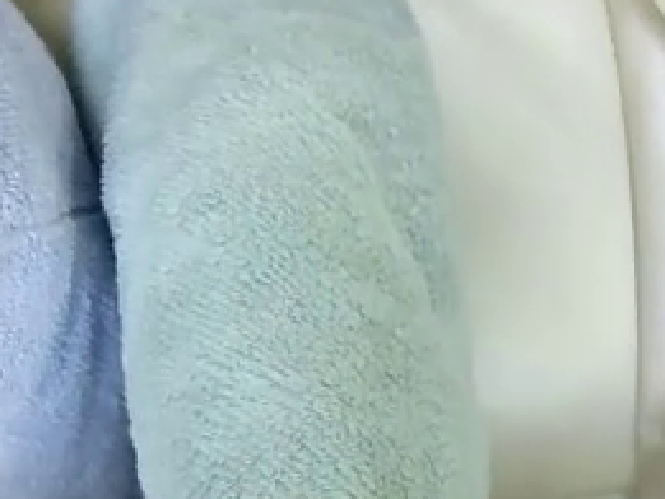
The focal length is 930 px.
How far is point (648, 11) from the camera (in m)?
0.25
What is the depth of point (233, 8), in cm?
19.3
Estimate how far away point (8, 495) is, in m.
0.22
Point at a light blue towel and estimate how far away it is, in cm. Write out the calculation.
Location: (258, 98)
Endpoints: (136, 434), (468, 381)
Apparent size = √((468 − 136)² + (434 − 381)²) = 336 px
Real size ≈ 6.0 cm
Distance = focal length × real size ÷ apparent size = 930 × 6.0 ÷ 336 = 16.6 cm
